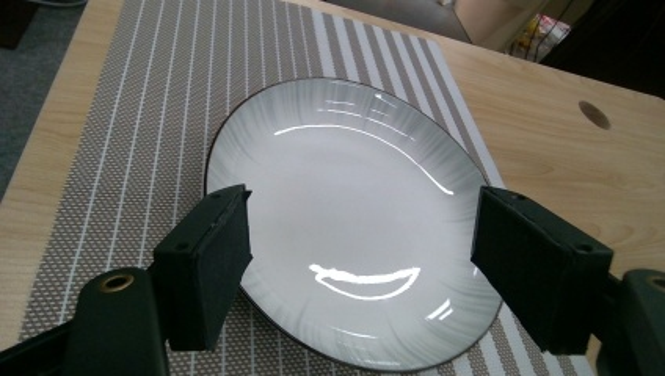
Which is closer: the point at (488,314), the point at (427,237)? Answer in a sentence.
The point at (488,314) is in front.

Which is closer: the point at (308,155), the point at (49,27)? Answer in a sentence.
The point at (308,155) is in front.

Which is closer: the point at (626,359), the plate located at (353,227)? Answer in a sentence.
The point at (626,359) is in front.

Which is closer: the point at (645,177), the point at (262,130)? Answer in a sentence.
The point at (262,130) is in front.

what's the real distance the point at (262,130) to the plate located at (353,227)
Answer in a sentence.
It comes to 8.1 cm.

